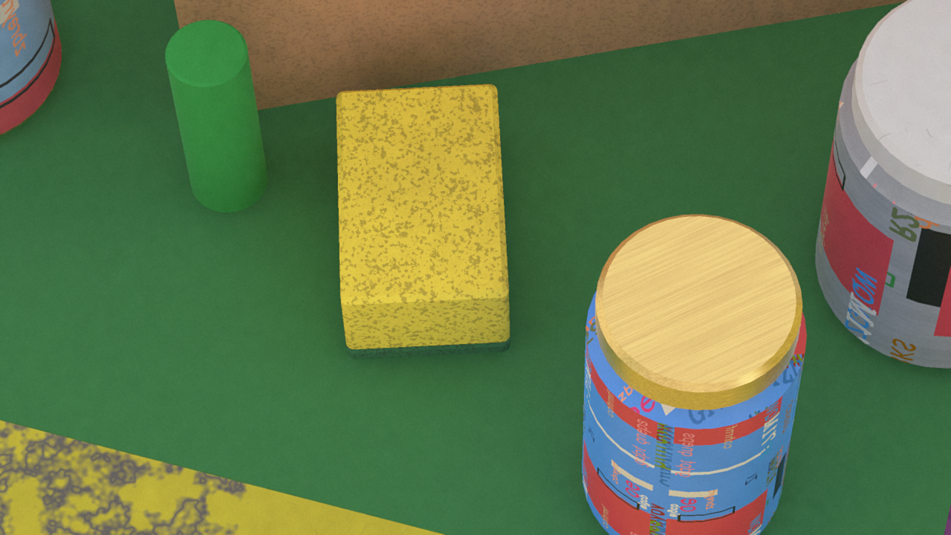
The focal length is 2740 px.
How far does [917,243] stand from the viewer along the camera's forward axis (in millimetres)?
870

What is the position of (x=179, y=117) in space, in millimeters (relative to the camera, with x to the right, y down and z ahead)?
(-101, -51, 936)

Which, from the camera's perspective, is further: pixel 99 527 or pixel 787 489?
pixel 99 527

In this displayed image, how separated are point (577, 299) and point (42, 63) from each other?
0.692 ft

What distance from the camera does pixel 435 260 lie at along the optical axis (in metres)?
0.918

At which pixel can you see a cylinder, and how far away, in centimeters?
(217, 114), 92.3 centimeters

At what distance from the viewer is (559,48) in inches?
39.46

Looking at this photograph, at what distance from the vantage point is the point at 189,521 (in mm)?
1950

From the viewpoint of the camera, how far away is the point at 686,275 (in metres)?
0.818

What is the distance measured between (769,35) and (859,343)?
13.3cm

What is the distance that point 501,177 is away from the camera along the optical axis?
937 mm

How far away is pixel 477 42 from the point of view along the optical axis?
990 mm

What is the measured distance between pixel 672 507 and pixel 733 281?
8.5 centimetres

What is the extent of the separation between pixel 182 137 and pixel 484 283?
4.78 inches

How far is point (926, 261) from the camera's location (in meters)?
0.876

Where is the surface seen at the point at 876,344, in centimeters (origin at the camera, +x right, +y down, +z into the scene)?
(13.7, 2.6, 93.3)

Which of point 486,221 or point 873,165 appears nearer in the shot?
point 873,165

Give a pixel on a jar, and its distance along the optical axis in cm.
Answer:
[691, 380], 80.0 cm

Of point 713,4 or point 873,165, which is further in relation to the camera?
point 713,4
